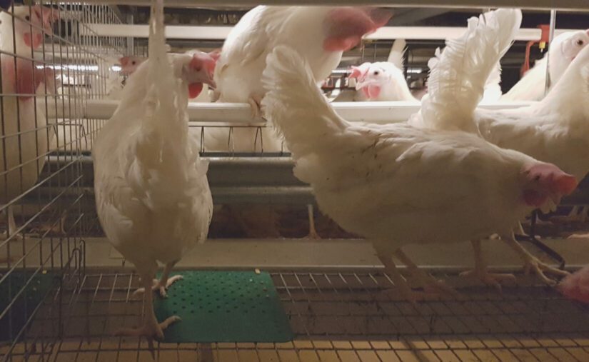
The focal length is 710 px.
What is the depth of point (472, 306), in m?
0.963
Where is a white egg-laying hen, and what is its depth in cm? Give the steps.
Pixel: (410, 159)
Edges: (268, 118), (560, 195)
Size in the image = sqrt((560 - 268)^2 + (195 - 118)^2) = 302 px
Real size: about 39.4 cm
Distance from the camera = focal length * real size / size in the image = 710 * 39.4 / 302 = 92.6 cm
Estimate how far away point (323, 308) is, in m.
0.957
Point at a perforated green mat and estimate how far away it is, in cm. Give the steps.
Pixel: (223, 308)
Edges: (153, 303), (286, 315)
Size in the image = sqrt((286 - 153)^2 + (315 - 303)^2) = 134 px
Real size: about 17.6 cm
Distance from the camera = focal length * real size / size in the image = 710 * 17.6 / 134 = 93.3 cm
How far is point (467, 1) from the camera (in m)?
0.817
